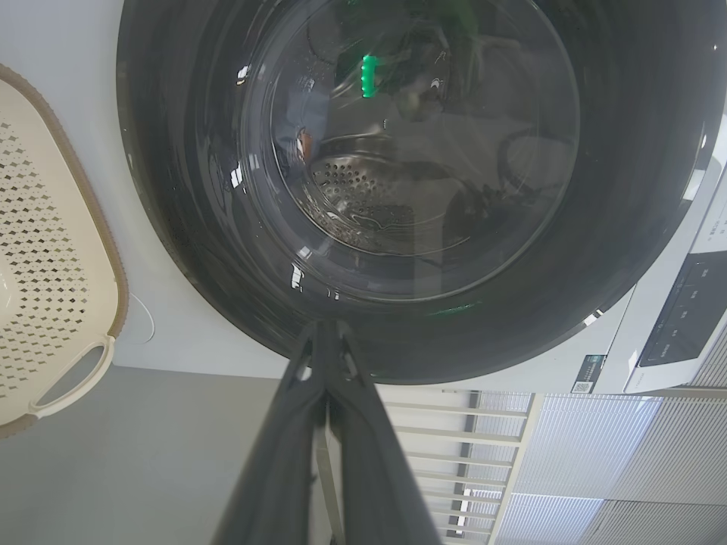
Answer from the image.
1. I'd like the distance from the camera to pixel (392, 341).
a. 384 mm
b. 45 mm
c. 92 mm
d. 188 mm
a. 384 mm
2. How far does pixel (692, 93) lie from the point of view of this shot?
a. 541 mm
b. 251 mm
b. 251 mm
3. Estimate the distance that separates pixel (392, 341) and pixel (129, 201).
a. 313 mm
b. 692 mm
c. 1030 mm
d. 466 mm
a. 313 mm
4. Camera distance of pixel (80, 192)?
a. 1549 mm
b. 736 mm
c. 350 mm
c. 350 mm
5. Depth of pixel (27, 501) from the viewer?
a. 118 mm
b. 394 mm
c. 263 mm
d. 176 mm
b. 394 mm
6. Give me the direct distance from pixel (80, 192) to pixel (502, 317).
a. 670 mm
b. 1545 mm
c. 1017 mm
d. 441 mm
d. 441 mm
